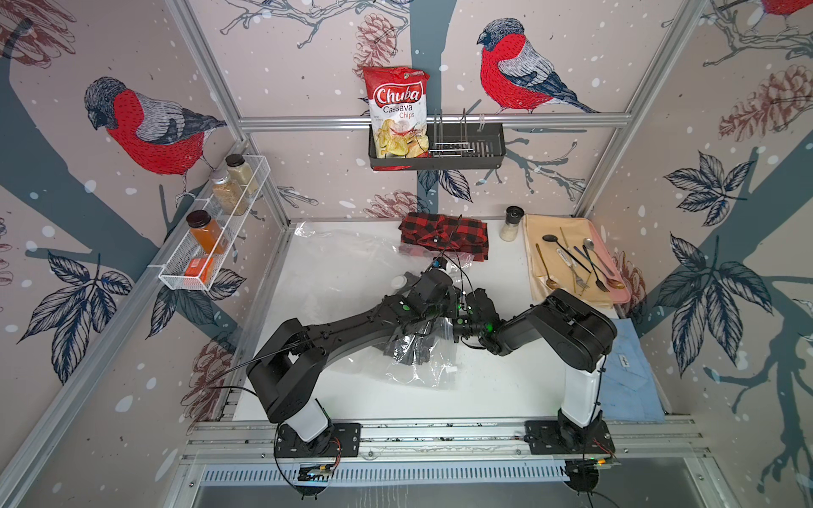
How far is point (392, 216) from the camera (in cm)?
127.4
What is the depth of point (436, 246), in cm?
113.2
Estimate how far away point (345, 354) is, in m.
0.51
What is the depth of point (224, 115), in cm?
91.4
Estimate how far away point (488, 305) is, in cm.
76.2
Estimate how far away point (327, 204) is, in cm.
123.9
